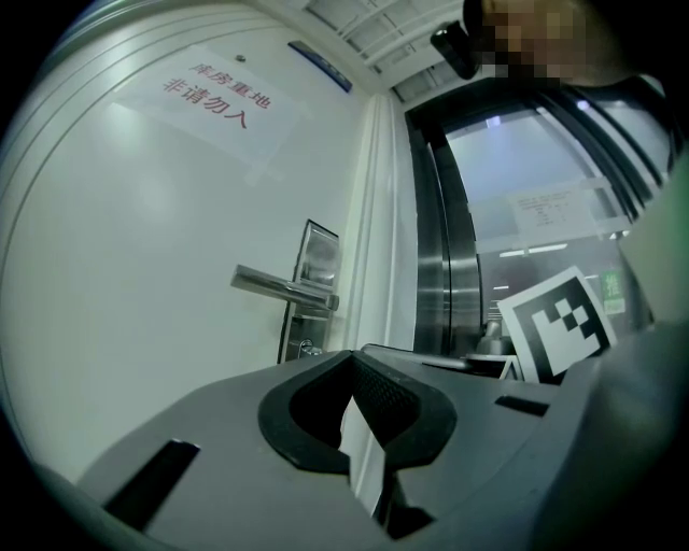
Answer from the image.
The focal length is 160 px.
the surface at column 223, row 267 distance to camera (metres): 0.164
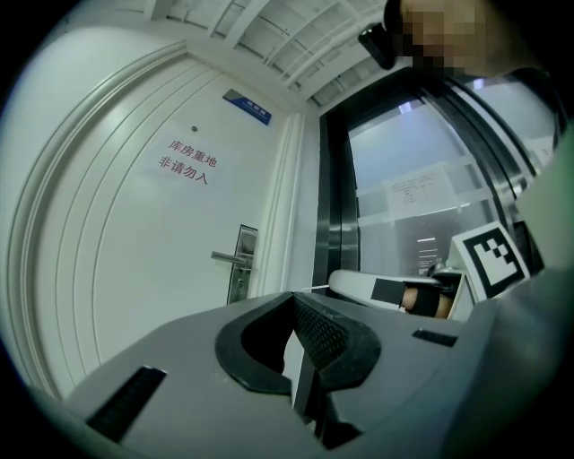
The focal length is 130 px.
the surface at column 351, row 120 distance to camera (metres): 0.907
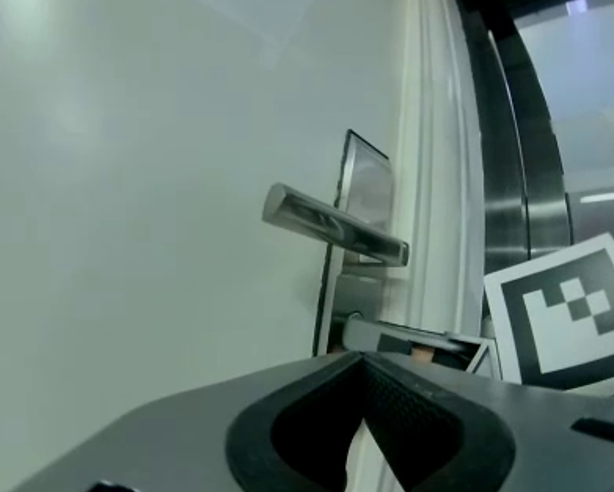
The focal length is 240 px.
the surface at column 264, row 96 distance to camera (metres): 0.180
